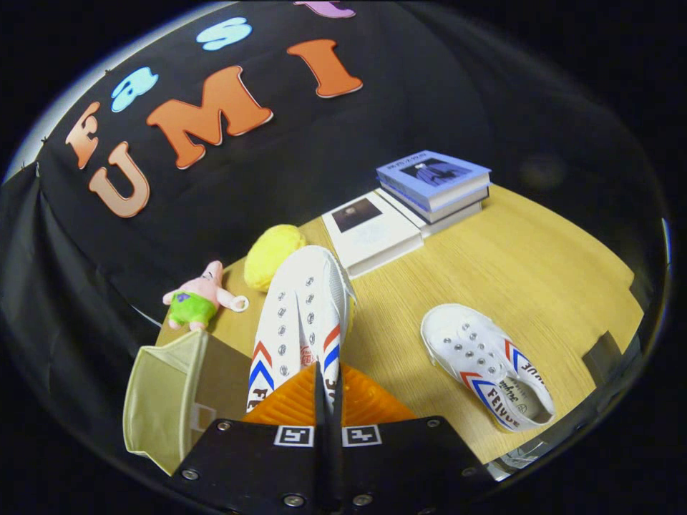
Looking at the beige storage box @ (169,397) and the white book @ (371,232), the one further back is the white book.
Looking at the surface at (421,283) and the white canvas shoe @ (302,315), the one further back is the surface at (421,283).
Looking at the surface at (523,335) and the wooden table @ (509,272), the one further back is the wooden table @ (509,272).
